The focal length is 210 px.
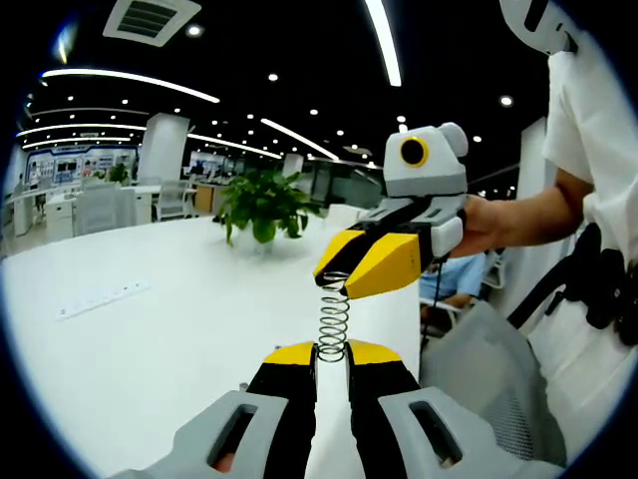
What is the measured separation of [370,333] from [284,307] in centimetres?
19.4

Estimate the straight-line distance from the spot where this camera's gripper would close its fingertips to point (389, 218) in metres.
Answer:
0.10

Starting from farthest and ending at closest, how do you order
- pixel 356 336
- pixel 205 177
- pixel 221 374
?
1. pixel 205 177
2. pixel 356 336
3. pixel 221 374

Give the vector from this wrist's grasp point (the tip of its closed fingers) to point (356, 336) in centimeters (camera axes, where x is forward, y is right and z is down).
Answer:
(27.5, 5.5, 12.7)

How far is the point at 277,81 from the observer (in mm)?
2794

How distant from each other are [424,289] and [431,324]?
214 millimetres

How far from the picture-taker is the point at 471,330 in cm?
27.2

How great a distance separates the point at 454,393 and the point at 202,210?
4.55 meters

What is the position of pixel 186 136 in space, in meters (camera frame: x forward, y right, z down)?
(4.157, -3.699, -2.841)

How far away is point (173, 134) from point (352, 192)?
503.1cm

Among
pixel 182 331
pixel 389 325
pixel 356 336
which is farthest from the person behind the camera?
pixel 389 325

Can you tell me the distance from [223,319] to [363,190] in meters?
5.35

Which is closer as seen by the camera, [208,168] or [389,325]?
[389,325]

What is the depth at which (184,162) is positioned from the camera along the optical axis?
451.6cm

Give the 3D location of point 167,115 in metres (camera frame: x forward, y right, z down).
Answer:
(3.359, -3.910, -3.161)

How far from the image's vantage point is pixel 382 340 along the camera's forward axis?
386mm

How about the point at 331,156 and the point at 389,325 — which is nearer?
the point at 389,325

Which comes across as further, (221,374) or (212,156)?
(212,156)

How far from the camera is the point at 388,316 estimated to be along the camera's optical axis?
47.9 cm

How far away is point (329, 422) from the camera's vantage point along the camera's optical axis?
0.20 meters

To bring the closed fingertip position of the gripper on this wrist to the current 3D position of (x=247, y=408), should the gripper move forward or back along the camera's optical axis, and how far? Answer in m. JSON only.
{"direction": "back", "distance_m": 0.067}

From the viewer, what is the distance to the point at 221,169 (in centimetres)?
543.6

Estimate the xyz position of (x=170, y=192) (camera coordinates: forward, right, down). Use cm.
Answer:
(226.2, -213.6, -70.7)

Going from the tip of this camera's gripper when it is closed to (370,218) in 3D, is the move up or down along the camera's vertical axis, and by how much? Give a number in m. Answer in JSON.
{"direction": "up", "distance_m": 0.080}

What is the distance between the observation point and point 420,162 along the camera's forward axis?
165mm

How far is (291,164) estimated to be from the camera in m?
5.49

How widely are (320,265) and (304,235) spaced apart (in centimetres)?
100.9
